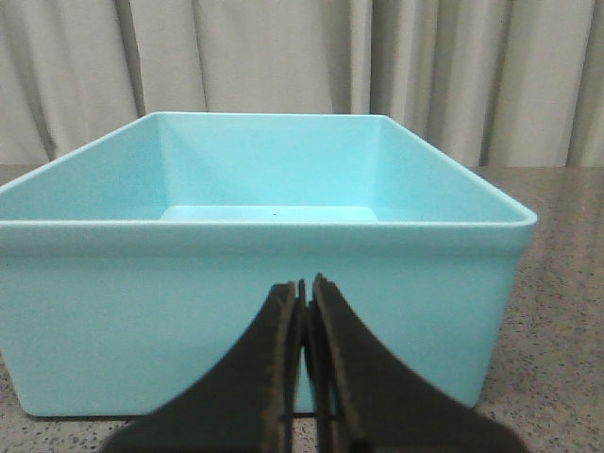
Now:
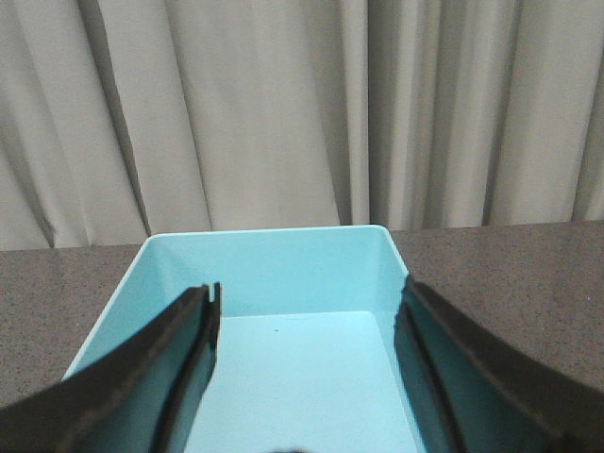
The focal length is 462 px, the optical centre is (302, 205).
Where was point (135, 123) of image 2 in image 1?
[144, 31]
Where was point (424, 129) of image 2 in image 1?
[425, 66]
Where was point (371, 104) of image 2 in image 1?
[375, 37]
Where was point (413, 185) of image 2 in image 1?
[413, 124]
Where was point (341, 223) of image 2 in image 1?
hidden
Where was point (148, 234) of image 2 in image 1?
hidden
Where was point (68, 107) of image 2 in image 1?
[79, 10]
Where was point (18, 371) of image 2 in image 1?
hidden
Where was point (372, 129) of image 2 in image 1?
[375, 64]
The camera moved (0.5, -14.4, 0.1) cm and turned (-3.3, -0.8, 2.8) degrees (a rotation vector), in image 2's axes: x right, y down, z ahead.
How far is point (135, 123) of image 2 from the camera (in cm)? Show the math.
Match in image 1: (144, 31)
Lens distortion: small
Corrected for the turn = (144, 31) rotated by (3.3, 0.8, -2.8) degrees = (138, 9)
Shift in y = 9 - 123 = -114 px
Pixels from centre = 9 - 205 = -196 px
Depth = (focal length · move down - pixels from centre · move ahead) / shift = (462 · (-14.4) - (-196) · 0.1) / (-114) = (-6652.8 - (-19.6)) / (-114) = -6633.2 / (-114) = 58.2 cm
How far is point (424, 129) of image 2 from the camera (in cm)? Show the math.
Match in image 1: (425, 66)
Lens distortion: small
Corrected for the turn = (425, 66) rotated by (3.3, 0.8, -2.8) degrees = (427, 30)
Shift in y = 30 - 129 = -99 px
Pixels from centre = 30 - 205 = -175 px
Depth = (focal length · move down - pixels from centre · move ahead) / shift = (462 · (-14.4) - (-175) · 0.1) / (-99) = (-6652.8 - (-17.5)) / (-99) = -6635.3 / (-99) = 67.0 cm
